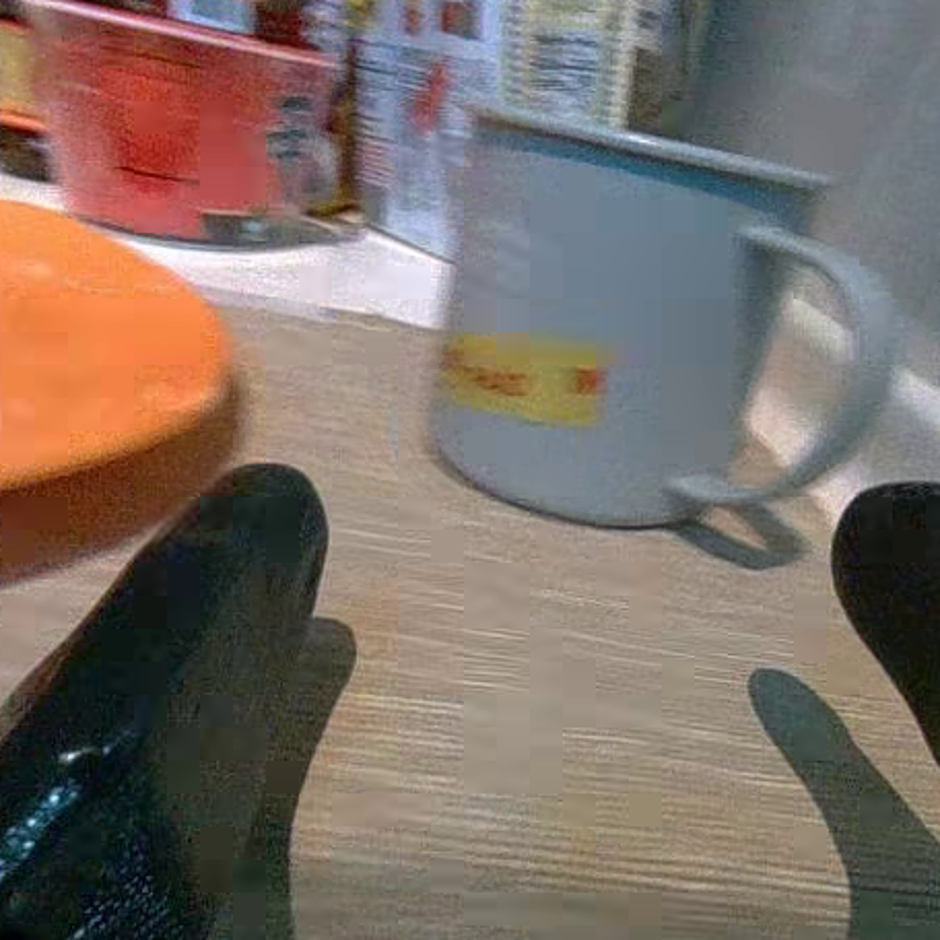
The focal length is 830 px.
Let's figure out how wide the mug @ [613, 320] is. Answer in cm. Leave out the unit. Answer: 9
